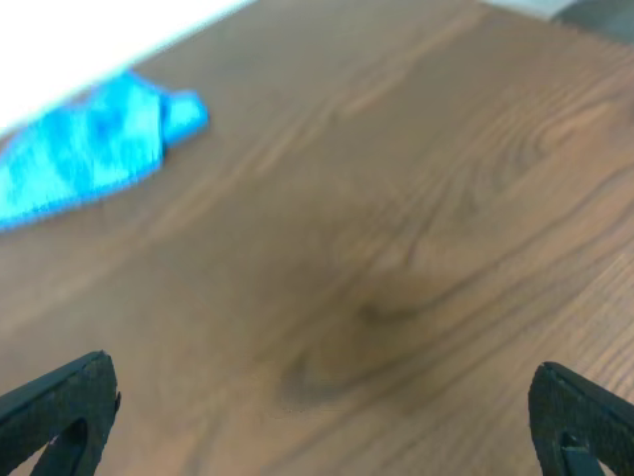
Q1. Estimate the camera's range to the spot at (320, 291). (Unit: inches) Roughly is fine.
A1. 13 in, roughly.

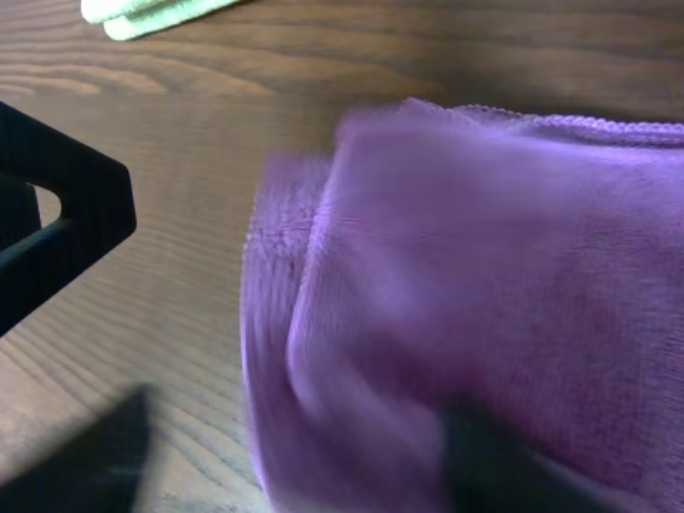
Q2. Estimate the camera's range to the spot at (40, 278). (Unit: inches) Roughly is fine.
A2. 3 in, roughly.

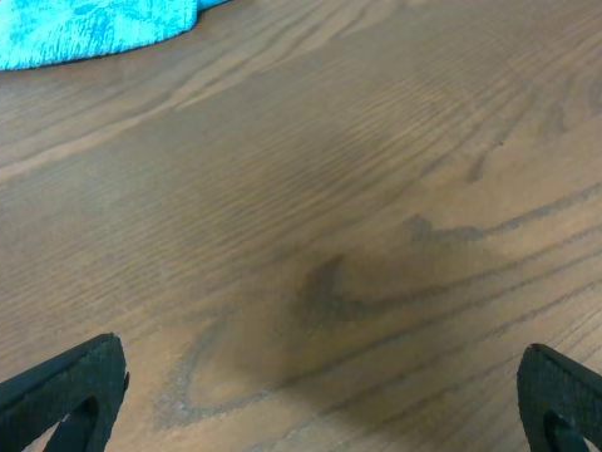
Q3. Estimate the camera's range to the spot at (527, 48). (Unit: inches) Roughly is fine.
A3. 12 in, roughly.

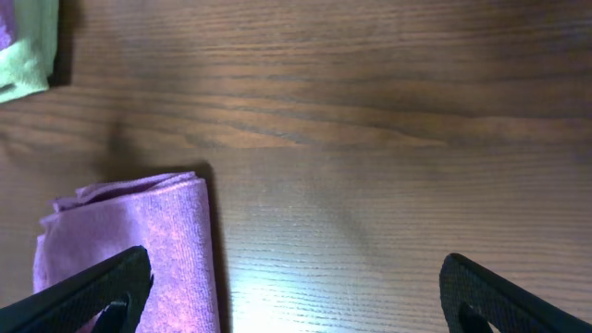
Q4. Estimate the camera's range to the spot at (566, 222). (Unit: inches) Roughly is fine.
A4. 8 in, roughly.

